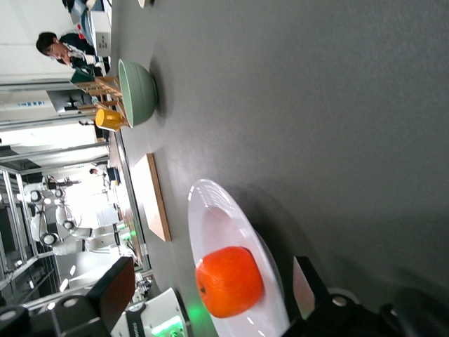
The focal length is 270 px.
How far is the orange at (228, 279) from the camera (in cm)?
26.2
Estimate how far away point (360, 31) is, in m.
0.136
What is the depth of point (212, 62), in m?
0.295
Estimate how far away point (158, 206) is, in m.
0.715
